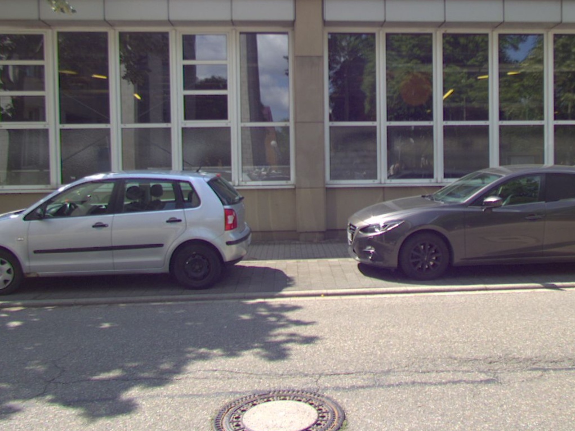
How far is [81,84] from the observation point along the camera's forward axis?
24.1 meters

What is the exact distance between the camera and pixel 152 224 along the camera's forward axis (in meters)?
7.04

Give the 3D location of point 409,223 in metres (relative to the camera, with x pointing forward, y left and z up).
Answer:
(7.15, -1.57, -0.10)

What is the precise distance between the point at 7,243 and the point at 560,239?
694 cm

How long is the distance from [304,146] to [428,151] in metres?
3.25

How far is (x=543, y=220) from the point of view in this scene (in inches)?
283

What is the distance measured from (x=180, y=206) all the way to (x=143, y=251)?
0.70 meters

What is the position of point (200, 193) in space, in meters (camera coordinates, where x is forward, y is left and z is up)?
(7.14, 1.08, 0.27)

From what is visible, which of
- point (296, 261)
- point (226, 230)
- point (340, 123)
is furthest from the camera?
point (340, 123)

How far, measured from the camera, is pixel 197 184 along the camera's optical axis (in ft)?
23.7

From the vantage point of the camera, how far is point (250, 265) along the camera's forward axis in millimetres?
8351

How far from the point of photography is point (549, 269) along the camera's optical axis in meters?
7.40

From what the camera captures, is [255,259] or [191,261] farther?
[255,259]

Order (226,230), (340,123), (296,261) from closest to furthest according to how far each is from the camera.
(226,230) → (296,261) → (340,123)

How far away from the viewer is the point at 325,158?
10986 mm

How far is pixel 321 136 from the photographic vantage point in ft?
35.0

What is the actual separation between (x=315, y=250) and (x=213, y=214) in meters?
2.74

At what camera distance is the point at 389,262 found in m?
7.38

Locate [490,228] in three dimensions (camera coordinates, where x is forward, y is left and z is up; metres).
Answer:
(7.20, -2.65, -0.17)

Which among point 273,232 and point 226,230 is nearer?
point 226,230

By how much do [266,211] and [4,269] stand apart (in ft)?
16.5

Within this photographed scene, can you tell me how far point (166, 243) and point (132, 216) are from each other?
0.52m

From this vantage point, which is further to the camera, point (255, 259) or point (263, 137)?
point (263, 137)
